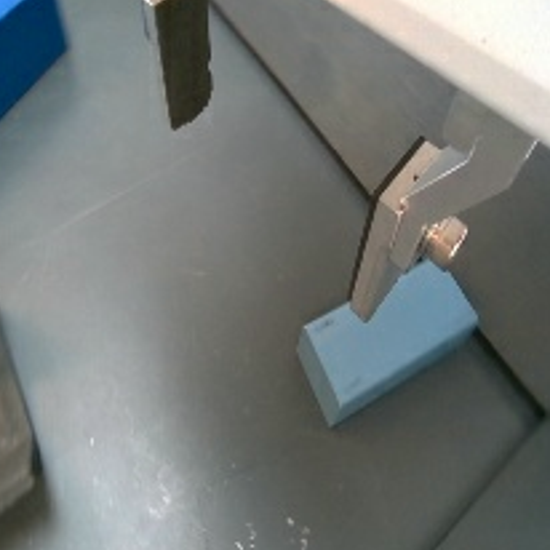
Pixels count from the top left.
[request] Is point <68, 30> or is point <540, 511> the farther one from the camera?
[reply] point <68, 30>
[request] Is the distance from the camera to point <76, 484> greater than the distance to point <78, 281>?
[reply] nope
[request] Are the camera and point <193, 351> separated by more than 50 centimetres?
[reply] nope
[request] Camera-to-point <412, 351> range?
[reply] 24.1 centimetres
